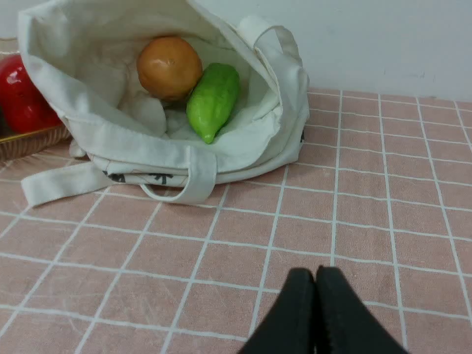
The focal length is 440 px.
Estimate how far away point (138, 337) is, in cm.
24.9
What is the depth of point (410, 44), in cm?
51.4
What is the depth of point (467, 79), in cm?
53.6
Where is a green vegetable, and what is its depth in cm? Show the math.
Pixel: (215, 92)
Endpoints: (192, 91), (231, 110)
Apparent size = sqrt((231 - 192)^2 + (110 - 91)^2) = 43 px
Physical size ≈ 3.8 cm
Depth = focal length * physical size / apparent size = 440 * 3.8 / 43 = 38.9 cm
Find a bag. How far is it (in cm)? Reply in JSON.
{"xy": [84, 37], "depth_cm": 34.7}
